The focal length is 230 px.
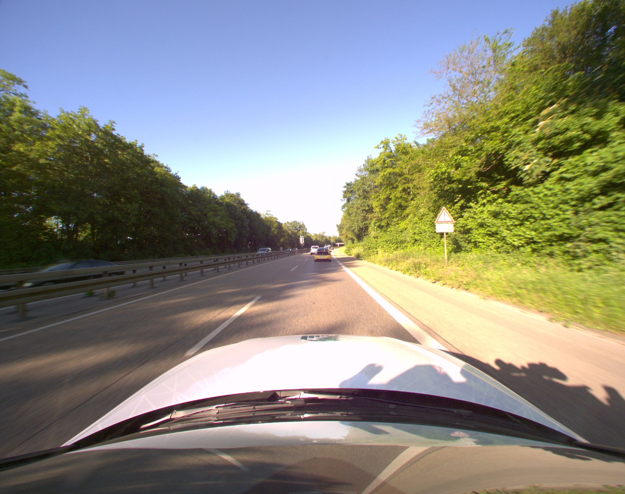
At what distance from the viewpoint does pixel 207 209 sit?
144ft

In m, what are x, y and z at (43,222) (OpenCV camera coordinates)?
(-22.84, -1.94, 19.51)

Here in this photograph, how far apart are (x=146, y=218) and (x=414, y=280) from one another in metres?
30.4

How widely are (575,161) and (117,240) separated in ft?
108

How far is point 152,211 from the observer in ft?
89.8

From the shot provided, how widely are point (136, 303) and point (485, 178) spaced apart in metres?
15.9

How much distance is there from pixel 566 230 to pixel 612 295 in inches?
170

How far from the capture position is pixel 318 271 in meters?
14.1

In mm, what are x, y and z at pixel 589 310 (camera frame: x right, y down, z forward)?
(4987, 1168, 4273)

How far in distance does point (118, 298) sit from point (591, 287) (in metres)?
12.1

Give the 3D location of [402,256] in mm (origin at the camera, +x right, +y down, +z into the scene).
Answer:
(5614, 684, 15345)

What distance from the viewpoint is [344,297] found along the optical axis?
709 centimetres

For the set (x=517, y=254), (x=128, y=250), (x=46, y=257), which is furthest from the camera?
(x=128, y=250)

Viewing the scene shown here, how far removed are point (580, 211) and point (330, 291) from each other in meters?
8.39

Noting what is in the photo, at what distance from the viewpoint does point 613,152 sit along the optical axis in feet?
20.7

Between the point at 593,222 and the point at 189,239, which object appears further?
the point at 189,239

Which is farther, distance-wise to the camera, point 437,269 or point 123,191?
point 123,191

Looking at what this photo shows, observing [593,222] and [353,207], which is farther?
[353,207]

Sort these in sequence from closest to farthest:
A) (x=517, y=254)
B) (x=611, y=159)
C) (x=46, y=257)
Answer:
(x=611, y=159) → (x=517, y=254) → (x=46, y=257)

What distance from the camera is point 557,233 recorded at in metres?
7.86

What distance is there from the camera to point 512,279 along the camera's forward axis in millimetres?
6306

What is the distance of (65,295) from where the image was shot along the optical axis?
5.85 m

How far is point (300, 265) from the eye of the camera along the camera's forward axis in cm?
1879
